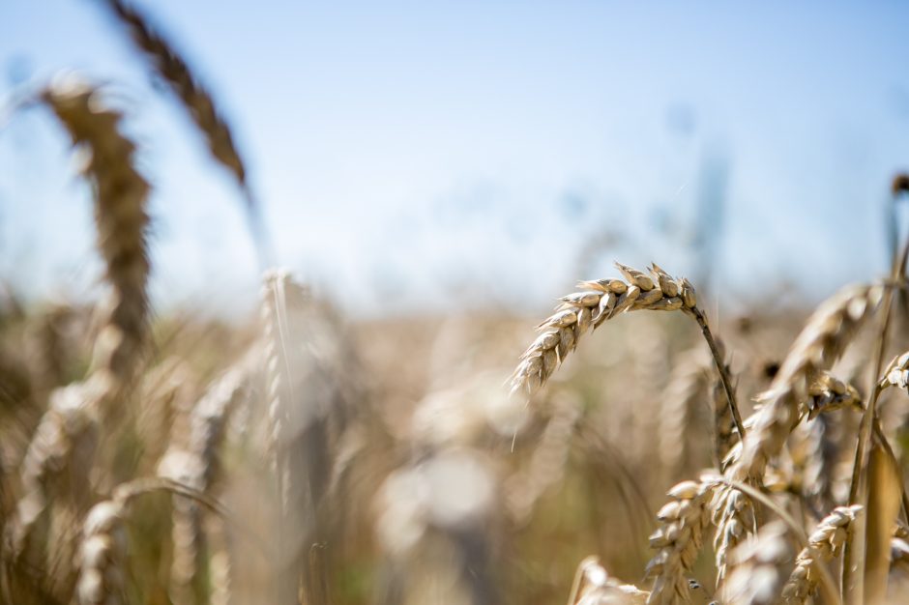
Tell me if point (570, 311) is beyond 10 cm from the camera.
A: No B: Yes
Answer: B
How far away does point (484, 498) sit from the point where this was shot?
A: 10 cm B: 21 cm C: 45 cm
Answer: B
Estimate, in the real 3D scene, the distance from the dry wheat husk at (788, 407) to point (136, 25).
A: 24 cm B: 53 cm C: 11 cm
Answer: A
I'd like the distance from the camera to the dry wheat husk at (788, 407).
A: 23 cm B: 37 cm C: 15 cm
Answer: A
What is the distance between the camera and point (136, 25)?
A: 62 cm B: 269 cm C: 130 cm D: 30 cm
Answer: D
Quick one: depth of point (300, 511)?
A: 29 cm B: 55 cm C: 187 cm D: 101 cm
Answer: A
